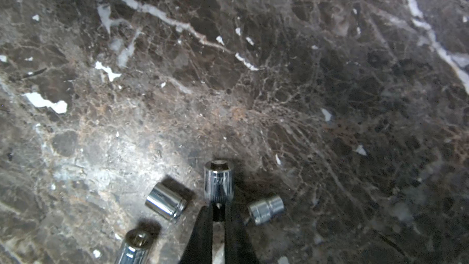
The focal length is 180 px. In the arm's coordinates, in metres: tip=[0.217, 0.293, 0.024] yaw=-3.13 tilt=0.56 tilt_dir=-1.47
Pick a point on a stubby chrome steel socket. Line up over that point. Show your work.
Stubby chrome steel socket: pixel (263, 208)
Spot straight below the gripper: (217, 211)
Gap right in the image ≈ 0.026 m
Gap up in the image ≈ -0.002 m
Image right, in the arm's axes = (cos(yaw), sin(yaw)) = (cos(-3.13), sin(-3.13)) = (-1.000, -0.012)
Image up, in the arm's axes = (-sin(yaw), cos(yaw)) = (0.012, -1.000)
Move = gap right × image right + gap up × image up = 0.026 × (-1.000, -0.012) + (-0.002) × (0.012, -1.000) = (-0.026, 0.002) m
Goal = tip + move = (0.217, 0.293) + (-0.026, 0.002) = (0.191, 0.295) m
Length of the move = √((-0.026)² + 0.002²) = 0.026 m
Already lined up (within 0.02 m)? 0.026 ≥ 0.02, so no
